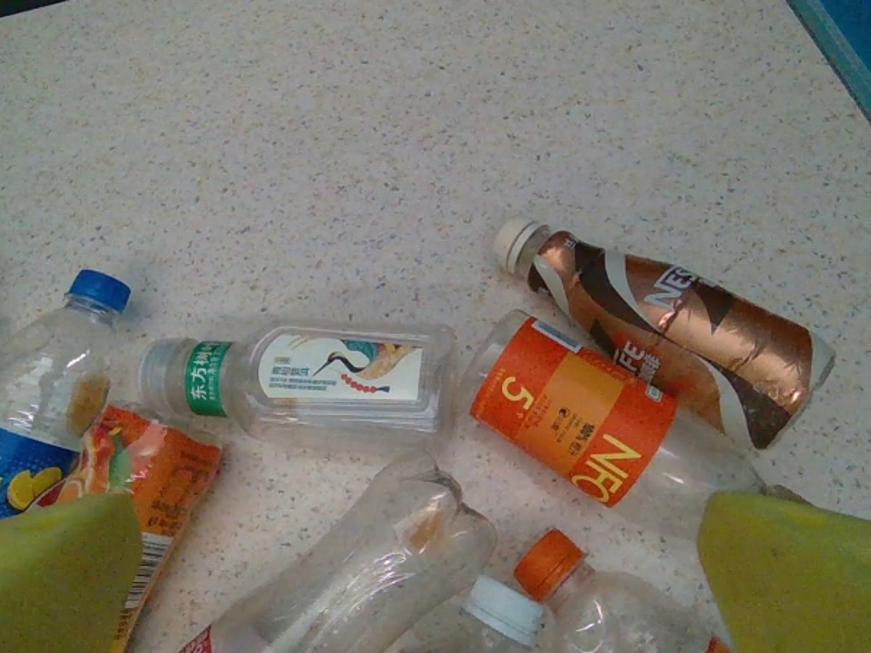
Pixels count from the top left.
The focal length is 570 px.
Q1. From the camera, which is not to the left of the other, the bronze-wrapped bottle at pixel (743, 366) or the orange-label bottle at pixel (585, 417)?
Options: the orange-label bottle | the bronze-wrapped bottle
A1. the bronze-wrapped bottle

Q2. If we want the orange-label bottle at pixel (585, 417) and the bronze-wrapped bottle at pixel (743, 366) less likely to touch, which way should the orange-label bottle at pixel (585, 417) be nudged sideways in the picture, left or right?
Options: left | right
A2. left

